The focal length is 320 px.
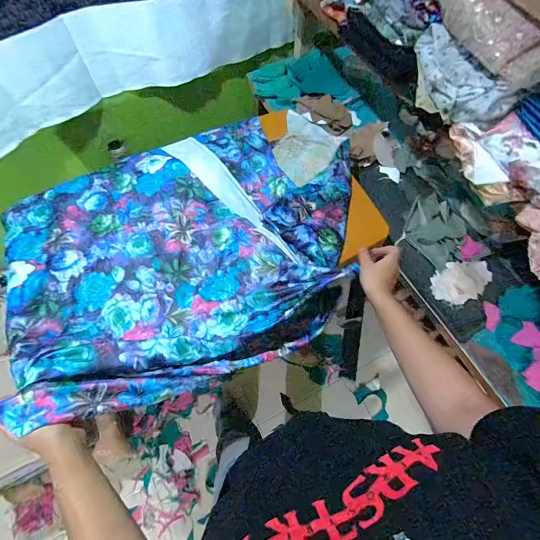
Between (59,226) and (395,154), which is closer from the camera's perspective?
(59,226)

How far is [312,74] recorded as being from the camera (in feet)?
3.402

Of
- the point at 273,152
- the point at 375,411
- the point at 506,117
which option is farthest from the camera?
the point at 375,411

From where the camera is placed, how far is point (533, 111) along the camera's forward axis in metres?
0.530

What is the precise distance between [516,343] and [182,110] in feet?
4.003

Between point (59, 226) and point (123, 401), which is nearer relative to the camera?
point (123, 401)

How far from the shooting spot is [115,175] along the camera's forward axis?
752 mm

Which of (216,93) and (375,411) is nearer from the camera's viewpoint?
(216,93)

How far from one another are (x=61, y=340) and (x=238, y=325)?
295 mm

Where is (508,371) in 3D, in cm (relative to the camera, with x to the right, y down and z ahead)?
(53.6, 22.7, 71.8)

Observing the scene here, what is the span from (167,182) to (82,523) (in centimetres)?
61.6

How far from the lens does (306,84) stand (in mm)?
1038

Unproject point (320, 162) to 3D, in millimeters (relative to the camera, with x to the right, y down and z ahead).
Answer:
(128, -272, 806)

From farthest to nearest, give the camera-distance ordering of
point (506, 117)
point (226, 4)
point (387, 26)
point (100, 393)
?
point (226, 4) > point (387, 26) > point (506, 117) > point (100, 393)

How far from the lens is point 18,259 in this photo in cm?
64.0

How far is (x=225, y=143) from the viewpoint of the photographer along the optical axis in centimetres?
80.3

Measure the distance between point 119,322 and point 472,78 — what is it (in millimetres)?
771

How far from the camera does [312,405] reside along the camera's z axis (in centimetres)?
124.8

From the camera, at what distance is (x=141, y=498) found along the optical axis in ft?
3.572

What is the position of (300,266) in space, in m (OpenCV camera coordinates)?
(0.061, -0.008, 0.645)

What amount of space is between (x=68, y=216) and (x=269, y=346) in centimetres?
52.1

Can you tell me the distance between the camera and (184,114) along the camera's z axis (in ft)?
3.784

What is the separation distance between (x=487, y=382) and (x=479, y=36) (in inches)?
26.65
